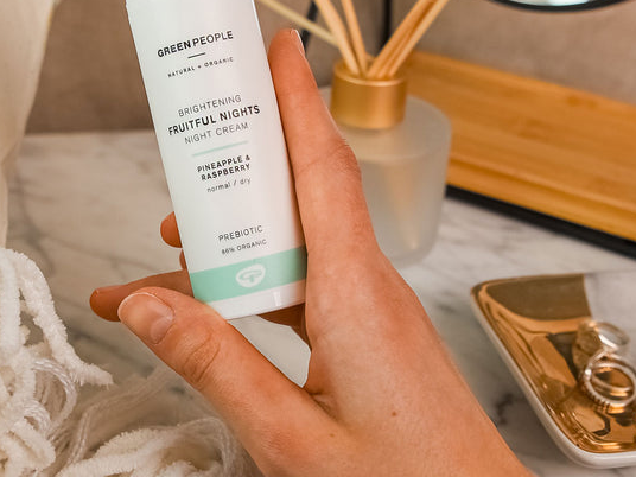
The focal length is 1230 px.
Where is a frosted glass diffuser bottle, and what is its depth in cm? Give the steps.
Location: (395, 159)
Edge pixels: (341, 62), (424, 254)
Size in pixels = √((424 − 341)² + (254 − 62)²) = 209 px
Actual size ≈ 8.5 cm
Distance = focal length × actual size ÷ size in pixels = 1230 × 8.5 ÷ 209 = 50.0 cm
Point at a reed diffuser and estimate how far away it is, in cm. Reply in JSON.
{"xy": [361, 75], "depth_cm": 49.8}
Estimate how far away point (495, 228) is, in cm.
59.2
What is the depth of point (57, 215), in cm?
55.7
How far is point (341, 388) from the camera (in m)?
0.332
